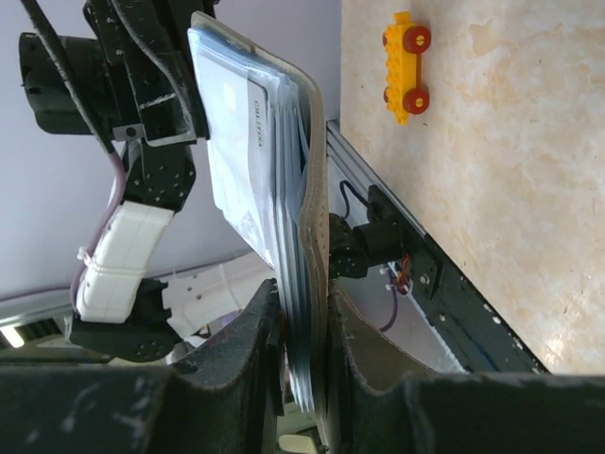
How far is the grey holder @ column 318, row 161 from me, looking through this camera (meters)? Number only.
0.111

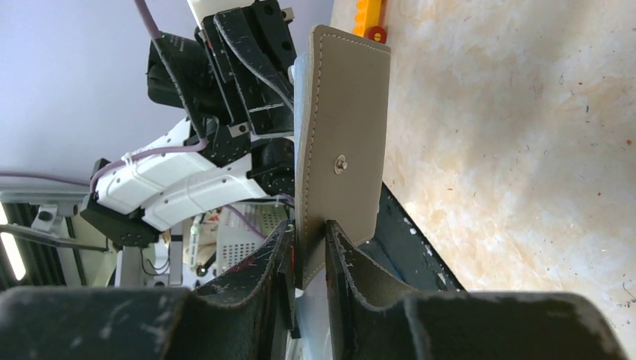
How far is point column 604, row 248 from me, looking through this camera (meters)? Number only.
0.179

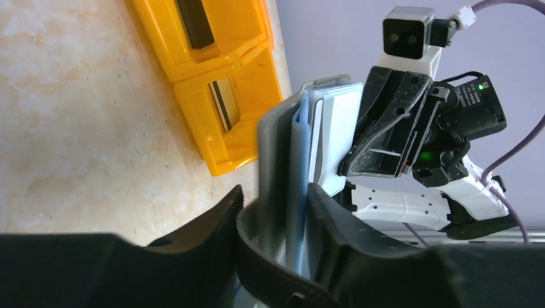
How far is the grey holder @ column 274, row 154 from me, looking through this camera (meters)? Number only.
0.121

